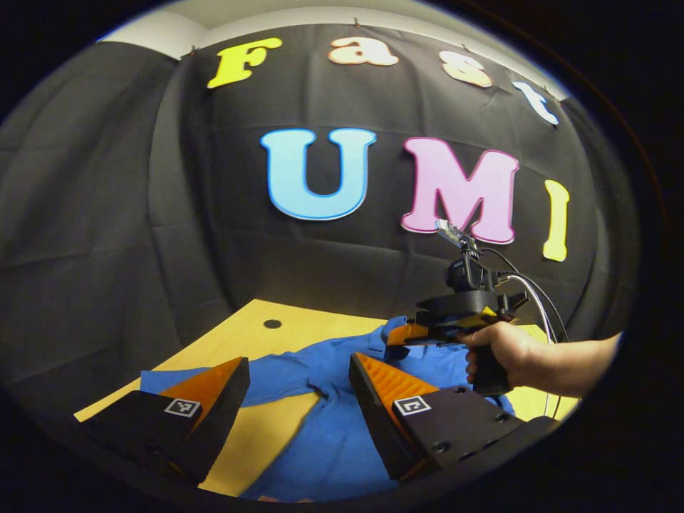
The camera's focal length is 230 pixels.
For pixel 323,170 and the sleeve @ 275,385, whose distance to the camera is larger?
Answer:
pixel 323,170
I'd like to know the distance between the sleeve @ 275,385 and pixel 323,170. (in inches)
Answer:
25 inches
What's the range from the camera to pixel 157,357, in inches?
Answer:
24 inches
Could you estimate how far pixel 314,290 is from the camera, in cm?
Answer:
72 centimetres
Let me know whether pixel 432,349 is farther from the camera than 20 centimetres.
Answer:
yes
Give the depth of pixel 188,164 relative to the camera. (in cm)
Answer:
63 centimetres
